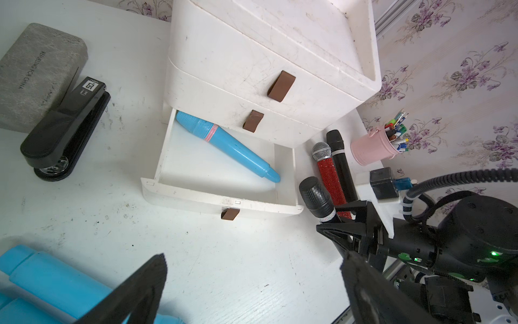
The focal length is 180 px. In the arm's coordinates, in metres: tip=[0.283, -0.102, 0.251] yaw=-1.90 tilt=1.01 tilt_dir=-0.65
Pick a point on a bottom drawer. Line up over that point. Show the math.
Bottom drawer: at (200, 181)
Where the gripper would land: (187, 259)
Gap right in the image ≈ 0.003 m
Gap up in the image ≈ 0.121 m
Image right, in the arm's axes = (cos(yaw), sin(yaw)) = (cos(-1.90), sin(-1.90)) = (-0.323, -0.946)
Image up, in the arm's axes = (-sin(yaw), cos(yaw)) = (0.946, -0.323)
Move = gap right × image right + gap up × image up = 0.003 × (-0.323, -0.946) + 0.121 × (0.946, -0.323) = (0.113, -0.042) m
New position = tip + move = (0.283, -0.102) + (0.113, -0.042) = (0.396, -0.144) m
Length of the move = √(0.113² + (-0.042)²) = 0.121 m
Lined up before the move (within 0.02 m)? 0.121 ≥ 0.02, so no
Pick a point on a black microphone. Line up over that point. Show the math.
Black microphone: at (315, 195)
Where the gripper would land: (187, 259)
Gap right in the image ≈ 0.177 m
Gap up in the image ≈ 0.090 m
Image right, in the arm's axes = (cos(yaw), sin(yaw)) = (cos(-1.90), sin(-1.90)) = (-0.323, -0.946)
Image up, in the arm's axes = (-sin(yaw), cos(yaw)) = (0.946, -0.323)
Move = gap right × image right + gap up × image up = 0.177 × (-0.323, -0.946) + 0.090 × (0.946, -0.323) = (0.028, -0.197) m
New position = tip + move = (0.283, -0.102) + (0.028, -0.197) = (0.311, -0.299) m
Length of the move = √(0.028² + (-0.197)²) = 0.199 m
Lined up before the move (within 0.02 m)? 0.199 ≥ 0.02, so no
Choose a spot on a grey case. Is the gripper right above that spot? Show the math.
Grey case: at (42, 63)
Where the gripper would land: (187, 259)
Gap right in the image ≈ -0.244 m
Gap up in the image ≈ 0.234 m
Image right, in the arm's axes = (cos(yaw), sin(yaw)) = (cos(-1.90), sin(-1.90)) = (-0.323, -0.946)
Image up, in the arm's axes = (-sin(yaw), cos(yaw)) = (0.946, -0.323)
Move = gap right × image right + gap up × image up = -0.244 × (-0.323, -0.946) + 0.234 × (0.946, -0.323) = (0.300, 0.155) m
New position = tip + move = (0.283, -0.102) + (0.300, 0.155) = (0.583, 0.053) m
Length of the move = √(0.300² + 0.155²) = 0.338 m
Lined up (within 0.02 m)? 0.338 ≥ 0.02, so no
